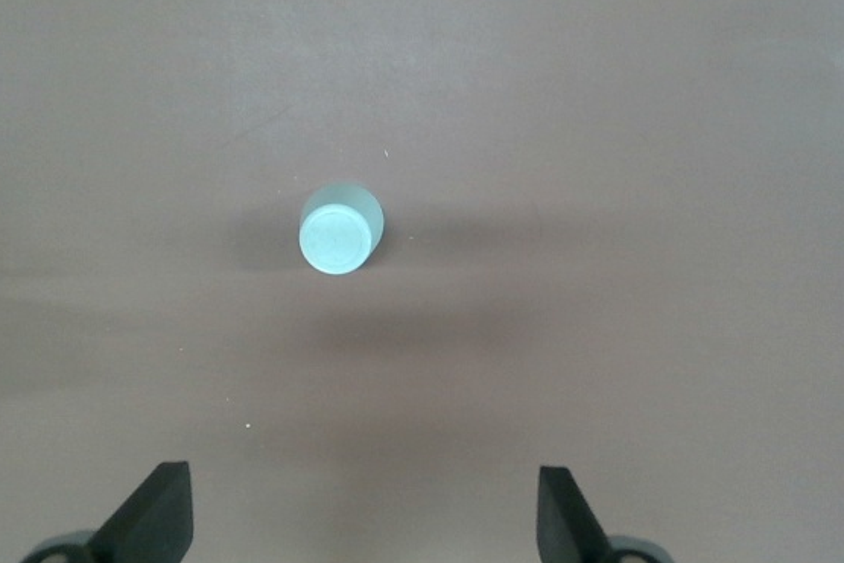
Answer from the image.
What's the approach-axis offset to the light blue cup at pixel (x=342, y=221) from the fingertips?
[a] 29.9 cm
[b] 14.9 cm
[a] 29.9 cm
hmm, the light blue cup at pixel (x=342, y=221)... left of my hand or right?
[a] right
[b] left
[b] left
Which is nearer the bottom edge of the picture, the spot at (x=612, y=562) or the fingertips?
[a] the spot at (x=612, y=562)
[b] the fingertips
[a] the spot at (x=612, y=562)
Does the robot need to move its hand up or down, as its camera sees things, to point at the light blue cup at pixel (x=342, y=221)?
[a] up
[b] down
[a] up
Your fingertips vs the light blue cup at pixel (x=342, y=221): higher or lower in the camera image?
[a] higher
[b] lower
[b] lower
